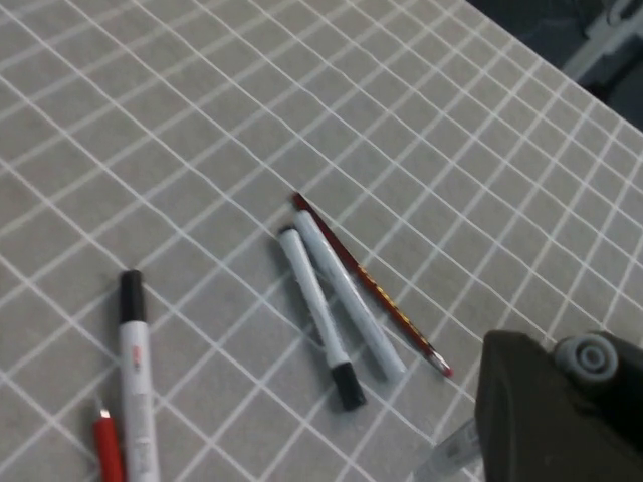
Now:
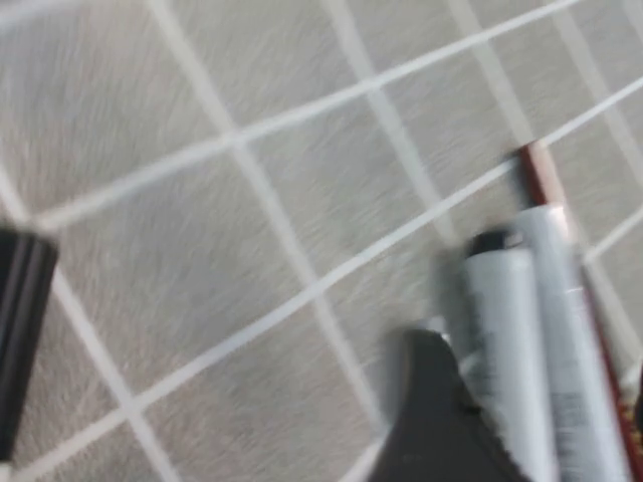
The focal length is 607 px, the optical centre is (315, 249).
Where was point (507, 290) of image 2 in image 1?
[291, 245]
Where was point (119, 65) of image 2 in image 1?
[140, 220]
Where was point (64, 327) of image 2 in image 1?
[150, 296]
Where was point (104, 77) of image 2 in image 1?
[137, 225]
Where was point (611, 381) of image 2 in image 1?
[352, 265]
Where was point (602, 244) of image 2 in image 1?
[341, 216]
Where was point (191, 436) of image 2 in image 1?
[196, 317]
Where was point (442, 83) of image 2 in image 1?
[252, 181]
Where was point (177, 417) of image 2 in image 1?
[190, 313]
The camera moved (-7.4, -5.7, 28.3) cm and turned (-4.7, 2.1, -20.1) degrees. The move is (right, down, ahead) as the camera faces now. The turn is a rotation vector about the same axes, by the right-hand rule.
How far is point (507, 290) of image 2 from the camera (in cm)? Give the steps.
In image 1: (291, 245)
Lens distortion: small
With the camera's turn undone = (291, 245) rotated by (4.7, -2.1, 20.1) degrees = (281, 184)
Parallax in x = 281 - 507 = -226 px
Pixels from centre = 281 - 315 = -34 px
Depth = (focal length · move right - pixels from centre · move ahead) / parallax = (607 · (-7.4) - (-34) · 28.3) / (-226) = (-4491.8 - (-962.2)) / (-226) = -3529.6 / (-226) = 15.6 cm
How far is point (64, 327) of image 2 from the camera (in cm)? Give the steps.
In image 1: (150, 296)
Lens distortion: small
With the camera's turn undone = (150, 296) rotated by (4.7, -2.1, 20.1) degrees = (129, 183)
Parallax in y = 183 - 327 = -144 px
Pixels from centre = 183 - 249 = -66 px
Depth = (focal length · move down - pixels from centre · move ahead) / parallax = (607 · (-5.7) - (-66) · 28.3) / (-144) = (-3459.9 - (-1867.8)) / (-144) = -1592.1 / (-144) = 11.1 cm
